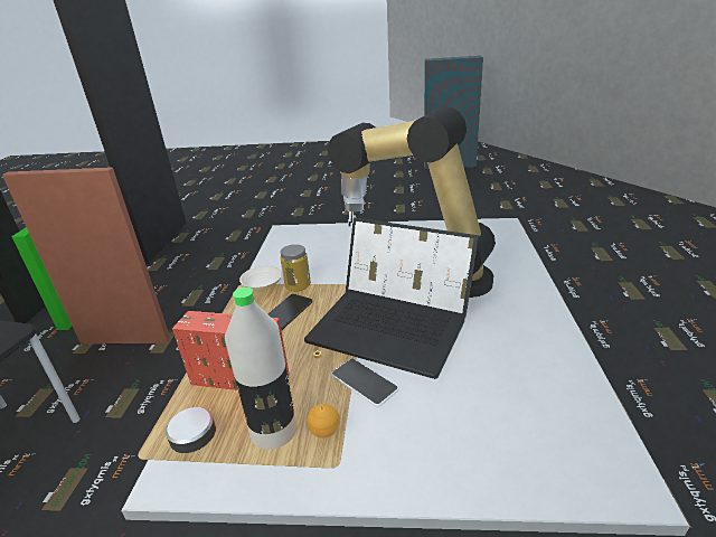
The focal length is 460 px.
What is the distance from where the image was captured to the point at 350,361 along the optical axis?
40.04 inches

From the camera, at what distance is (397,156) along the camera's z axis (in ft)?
3.824

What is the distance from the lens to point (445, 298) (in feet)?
3.730

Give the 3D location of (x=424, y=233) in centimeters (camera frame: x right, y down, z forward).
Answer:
(16.4, -8.7, 114.2)

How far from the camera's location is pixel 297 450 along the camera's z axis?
0.835 meters

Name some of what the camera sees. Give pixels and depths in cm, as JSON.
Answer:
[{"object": "phone", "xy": [365, 383], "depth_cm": 95.8}, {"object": "bottle", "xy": [260, 373], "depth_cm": 75.0}, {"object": "can", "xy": [190, 430], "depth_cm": 84.6}]

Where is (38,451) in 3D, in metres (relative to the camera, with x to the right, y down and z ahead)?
(-1.198, 0.686, 1.738)

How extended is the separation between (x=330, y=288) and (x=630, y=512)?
0.835m

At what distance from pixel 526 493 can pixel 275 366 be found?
1.474ft

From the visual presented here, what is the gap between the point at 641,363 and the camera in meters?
1.934

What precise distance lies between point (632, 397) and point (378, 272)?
1.249 metres

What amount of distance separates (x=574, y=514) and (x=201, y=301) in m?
2.217

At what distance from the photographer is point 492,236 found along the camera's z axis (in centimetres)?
121.7

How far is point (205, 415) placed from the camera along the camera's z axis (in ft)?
2.866

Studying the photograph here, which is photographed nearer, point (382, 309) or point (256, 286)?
point (382, 309)

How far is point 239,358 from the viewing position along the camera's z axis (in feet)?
2.413

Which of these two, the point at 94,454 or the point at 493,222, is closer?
the point at 493,222

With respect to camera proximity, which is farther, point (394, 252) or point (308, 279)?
point (308, 279)
